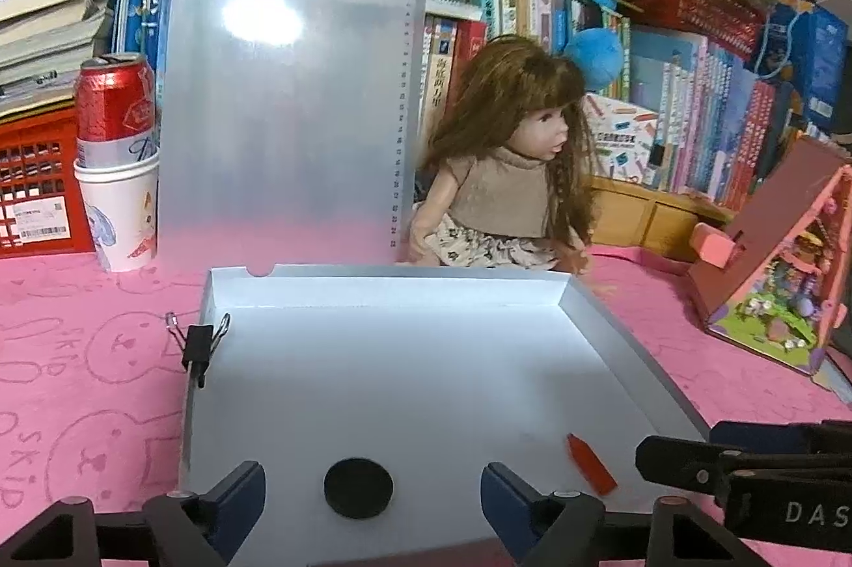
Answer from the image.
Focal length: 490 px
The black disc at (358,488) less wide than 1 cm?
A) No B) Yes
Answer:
A
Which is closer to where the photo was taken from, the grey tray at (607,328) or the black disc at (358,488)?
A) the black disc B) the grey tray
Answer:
A
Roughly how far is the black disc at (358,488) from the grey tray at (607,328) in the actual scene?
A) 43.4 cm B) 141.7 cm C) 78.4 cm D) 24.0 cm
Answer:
D
